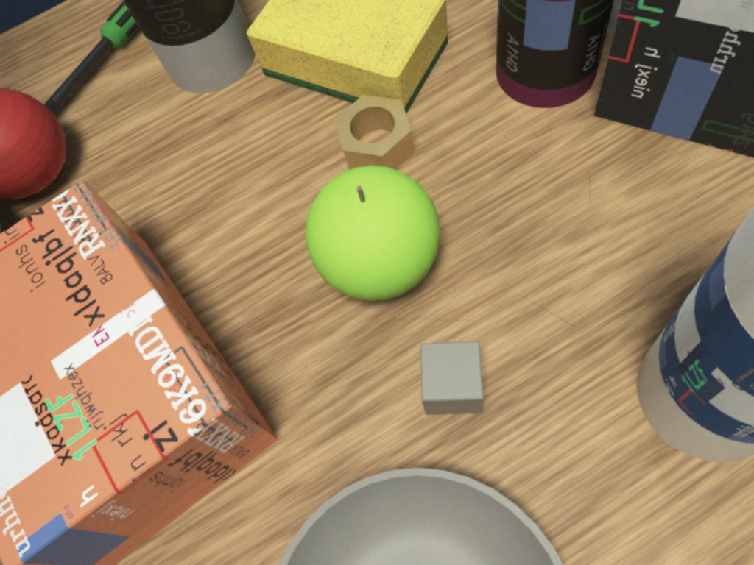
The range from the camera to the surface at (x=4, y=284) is 283 mm.
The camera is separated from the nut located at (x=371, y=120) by 364 mm.
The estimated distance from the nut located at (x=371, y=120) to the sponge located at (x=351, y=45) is 41 mm.
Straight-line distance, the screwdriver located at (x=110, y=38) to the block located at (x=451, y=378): 323 mm.
